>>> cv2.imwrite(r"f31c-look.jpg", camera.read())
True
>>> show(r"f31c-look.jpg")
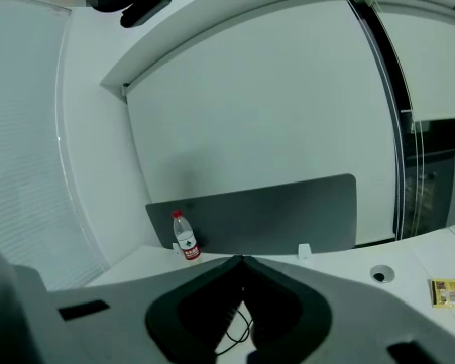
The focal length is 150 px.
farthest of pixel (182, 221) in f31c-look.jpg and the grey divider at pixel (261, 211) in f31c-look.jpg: Pixel (182, 221) in f31c-look.jpg
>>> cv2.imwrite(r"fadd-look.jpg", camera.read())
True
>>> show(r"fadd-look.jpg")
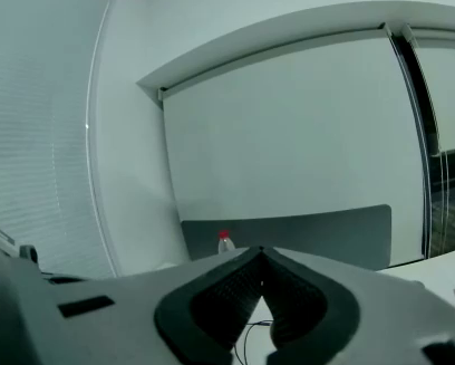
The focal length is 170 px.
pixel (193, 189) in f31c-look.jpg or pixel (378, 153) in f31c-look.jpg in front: Pixel (378, 153) in f31c-look.jpg
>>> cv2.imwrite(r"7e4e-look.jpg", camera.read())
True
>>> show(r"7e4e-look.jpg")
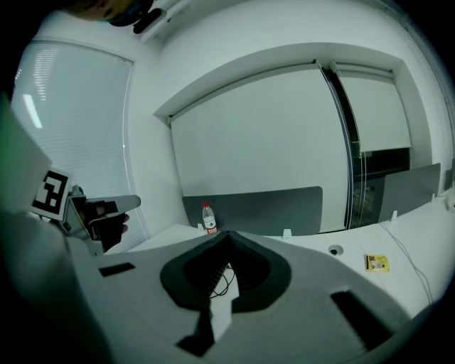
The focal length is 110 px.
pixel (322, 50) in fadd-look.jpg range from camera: 0.524m
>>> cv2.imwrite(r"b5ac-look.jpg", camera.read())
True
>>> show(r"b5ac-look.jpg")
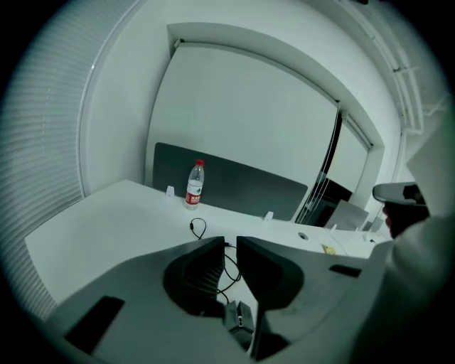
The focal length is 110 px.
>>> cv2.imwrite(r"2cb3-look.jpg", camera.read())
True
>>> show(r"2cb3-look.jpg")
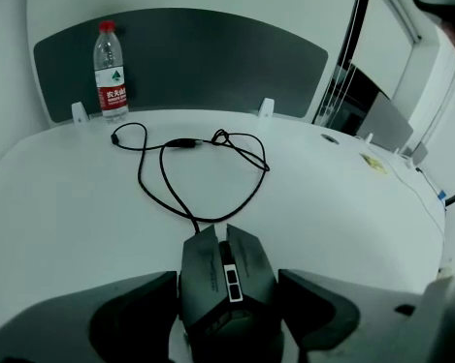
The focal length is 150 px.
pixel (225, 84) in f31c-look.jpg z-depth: 0.564m
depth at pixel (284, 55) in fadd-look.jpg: 0.605m
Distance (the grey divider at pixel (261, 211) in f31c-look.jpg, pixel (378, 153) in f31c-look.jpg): 0.483m
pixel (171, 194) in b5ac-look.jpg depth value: 0.495m
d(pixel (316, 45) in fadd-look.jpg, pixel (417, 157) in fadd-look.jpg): 0.666m
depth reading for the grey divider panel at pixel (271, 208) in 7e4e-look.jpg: 0.463m
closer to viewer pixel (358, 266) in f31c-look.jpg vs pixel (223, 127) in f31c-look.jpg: Pixel (358, 266) in f31c-look.jpg
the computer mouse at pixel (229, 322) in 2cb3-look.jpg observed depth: 0.063m
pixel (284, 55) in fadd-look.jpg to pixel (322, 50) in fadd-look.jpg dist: 0.174m
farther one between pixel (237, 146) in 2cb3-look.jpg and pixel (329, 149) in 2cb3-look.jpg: Pixel (329, 149) in 2cb3-look.jpg
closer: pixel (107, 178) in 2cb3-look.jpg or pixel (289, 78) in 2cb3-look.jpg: Pixel (107, 178) in 2cb3-look.jpg
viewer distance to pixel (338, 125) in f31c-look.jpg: 0.438m
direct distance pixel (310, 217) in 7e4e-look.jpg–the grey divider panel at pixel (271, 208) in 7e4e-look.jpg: 0.184m
